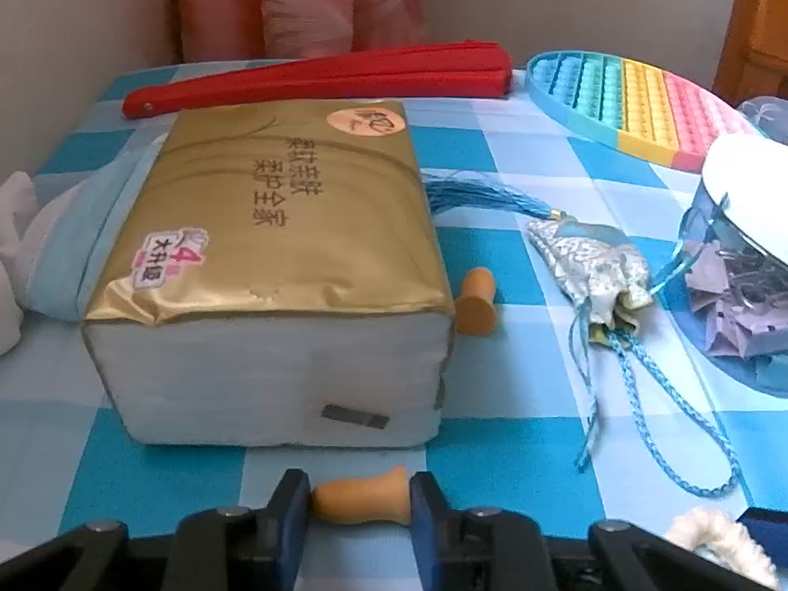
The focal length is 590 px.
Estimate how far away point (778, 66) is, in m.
0.821
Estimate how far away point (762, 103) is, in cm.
83.6
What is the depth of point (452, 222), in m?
0.279
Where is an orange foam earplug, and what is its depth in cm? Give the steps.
Position in the image: (475, 307)
Endpoints: (476, 267), (476, 336)
Size in the image = 336 - 267 = 69 px
True size ≈ 2.8 cm
Depth = focal length * true size / size in the image = 590 * 2.8 / 69 = 23.9 cm
